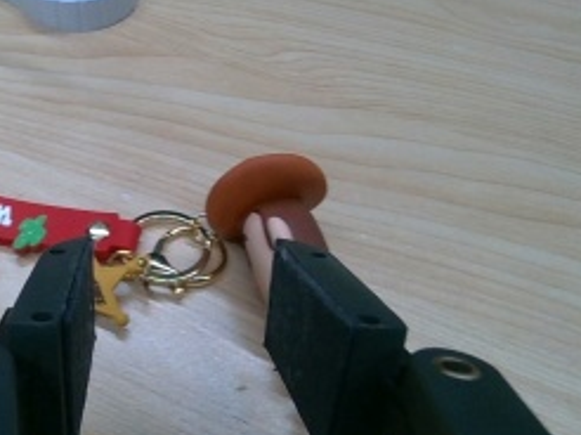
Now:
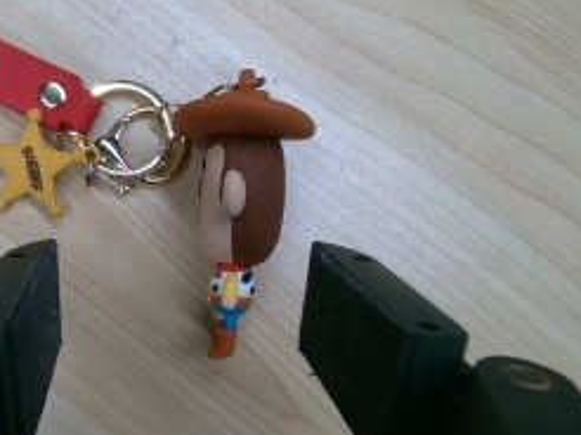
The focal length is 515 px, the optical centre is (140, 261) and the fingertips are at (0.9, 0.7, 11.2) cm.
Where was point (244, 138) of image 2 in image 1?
[272, 200]
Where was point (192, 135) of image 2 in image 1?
[225, 226]
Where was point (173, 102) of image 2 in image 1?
[201, 215]
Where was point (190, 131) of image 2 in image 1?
[222, 215]
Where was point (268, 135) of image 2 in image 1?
[291, 193]
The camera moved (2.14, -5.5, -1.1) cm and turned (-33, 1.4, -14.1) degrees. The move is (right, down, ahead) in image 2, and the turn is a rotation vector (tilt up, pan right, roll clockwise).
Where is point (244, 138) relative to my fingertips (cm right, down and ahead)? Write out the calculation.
Match in image 1: (272, 200)
Lens distortion: small
With the camera's turn undone = (272, 200) rotated by (33, -1.4, 14.1) degrees = (348, -113)
Shift in y = -113 − 138 = -251 px
Pixels from centre = -113 − 261 = -374 px
Depth = (focal length × move down − pixels from centre × move ahead) / shift = (515 × (-5.5) − (-374) × (-1.1)) / (-251) = (-2832.5 − 411.4) / (-251) = -3243.9 / (-251) = 12.9 cm
Right of the camera = (x − centre x) × depth / focal length = (244 − 140) × 12.9 / 515 = 2.6 cm
Down from the camera = (y − centre y) × depth / focal length = (138 − 261) × 12.9 / 515 = -3.1 cm
Offset = (right, down, depth) − fingertips = (2.6, -3.1, 12.9) − (0.9, 0.7, 11.2) = (1.7, -3.8, 1.7) cm
Between the fingers? no
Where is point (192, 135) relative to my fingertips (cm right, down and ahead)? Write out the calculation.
Match in image 1: (225, 226)
Lens distortion: small
With the camera's turn undone = (225, 226) rotated by (33, -1.4, 14.1) degrees = (280, -92)
Shift in y = -92 − 135 = -227 px
Pixels from centre = -92 − 261 = -353 px
Depth = (focal length × move down − pixels from centre × move ahead) / shift = (515 × (-5.5) − (-353) × (-1.1)) / (-227) = (-2832.5 − 388.3) / (-227) = -3220.8 / (-227) = 14.2 cm
Right of the camera = (x − centre x) × depth / focal length = (192 − 140) × 14.2 / 515 = 1.4 cm
Down from the camera = (y − centre y) × depth / focal length = (135 − 261) × 14.2 / 515 = -3.5 cm
Offset = (right, down, depth) − fingertips = (1.4, -3.5, 14.2) − (0.9, 0.7, 11.2) = (0.5, -4.2, 3.0) cm
Between the fingers? no
